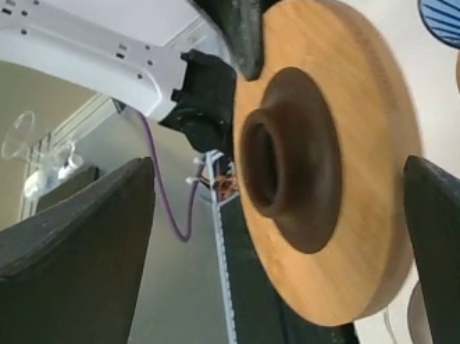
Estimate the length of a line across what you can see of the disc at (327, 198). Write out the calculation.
Physical span ≈ 10.5 cm
Edge pixels: (327, 0), (327, 326)
Span in the image = 326 − 0 = 326 px
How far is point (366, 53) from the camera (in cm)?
15.0
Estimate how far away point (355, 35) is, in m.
0.154
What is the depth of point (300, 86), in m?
0.178
